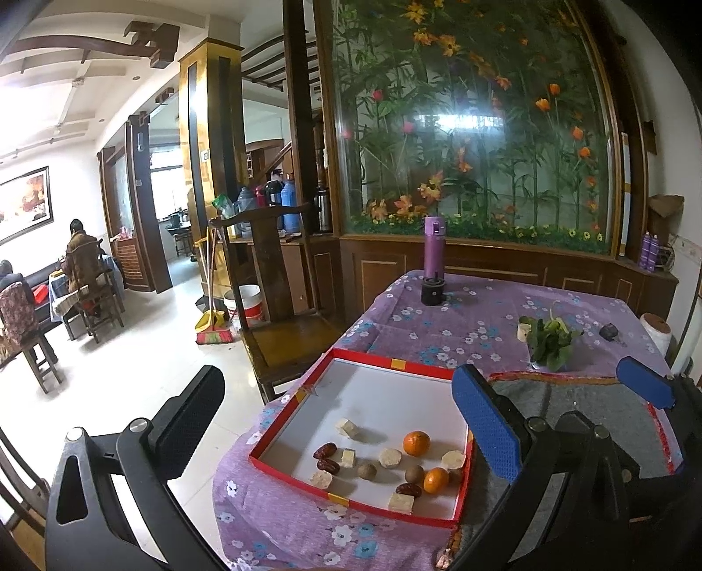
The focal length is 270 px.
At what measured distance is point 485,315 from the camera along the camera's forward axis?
613mm

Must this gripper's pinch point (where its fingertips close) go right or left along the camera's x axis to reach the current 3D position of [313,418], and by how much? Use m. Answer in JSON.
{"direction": "left", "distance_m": 0.035}

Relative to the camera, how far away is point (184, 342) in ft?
6.60

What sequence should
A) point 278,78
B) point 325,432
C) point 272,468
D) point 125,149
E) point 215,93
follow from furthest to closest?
1. point 278,78
2. point 125,149
3. point 215,93
4. point 325,432
5. point 272,468

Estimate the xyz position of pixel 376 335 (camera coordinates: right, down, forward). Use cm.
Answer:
(8.4, 10.4, 57.5)

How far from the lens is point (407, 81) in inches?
47.00

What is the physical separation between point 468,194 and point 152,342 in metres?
2.71

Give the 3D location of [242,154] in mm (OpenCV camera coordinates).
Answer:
(-821, -1147, 2036)

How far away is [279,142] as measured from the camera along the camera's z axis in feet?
17.23

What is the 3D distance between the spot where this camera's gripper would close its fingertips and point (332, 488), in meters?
0.24

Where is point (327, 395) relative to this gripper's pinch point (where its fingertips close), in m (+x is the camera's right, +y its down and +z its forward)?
(-0.016, 0.137, 0.278)

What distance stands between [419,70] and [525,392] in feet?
5.37

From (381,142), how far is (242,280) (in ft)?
5.17

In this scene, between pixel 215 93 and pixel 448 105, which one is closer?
pixel 448 105

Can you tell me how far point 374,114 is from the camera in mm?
1356

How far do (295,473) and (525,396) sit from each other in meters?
0.37

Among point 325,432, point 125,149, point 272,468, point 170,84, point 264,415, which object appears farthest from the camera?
point 125,149

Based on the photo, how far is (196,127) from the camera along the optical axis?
173.7 cm

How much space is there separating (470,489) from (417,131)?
5.162ft

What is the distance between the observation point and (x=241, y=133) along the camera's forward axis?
1976 mm

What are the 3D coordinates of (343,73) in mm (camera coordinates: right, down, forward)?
(35, -1332, 1302)

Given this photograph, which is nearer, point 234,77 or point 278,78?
point 234,77

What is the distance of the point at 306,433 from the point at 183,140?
8.093ft

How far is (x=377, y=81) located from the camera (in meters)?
1.26

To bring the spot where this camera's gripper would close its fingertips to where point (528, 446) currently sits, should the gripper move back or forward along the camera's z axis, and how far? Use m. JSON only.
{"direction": "back", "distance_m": 0.077}

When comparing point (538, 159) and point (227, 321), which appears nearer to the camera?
point (538, 159)

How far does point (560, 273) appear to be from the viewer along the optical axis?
116.1cm
